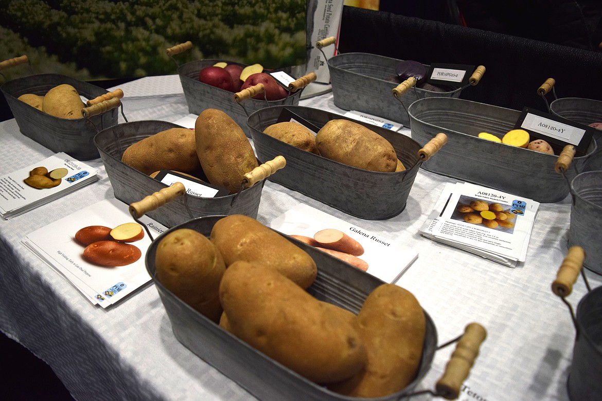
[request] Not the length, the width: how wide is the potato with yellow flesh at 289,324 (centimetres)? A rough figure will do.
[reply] 7
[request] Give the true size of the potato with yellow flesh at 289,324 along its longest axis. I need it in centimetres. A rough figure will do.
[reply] 15
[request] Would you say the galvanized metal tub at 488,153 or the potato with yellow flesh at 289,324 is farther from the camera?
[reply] galvanized metal tub
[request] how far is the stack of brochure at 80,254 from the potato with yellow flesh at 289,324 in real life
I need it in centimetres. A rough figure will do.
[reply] 35
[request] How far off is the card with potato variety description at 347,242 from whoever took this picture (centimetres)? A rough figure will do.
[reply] 82
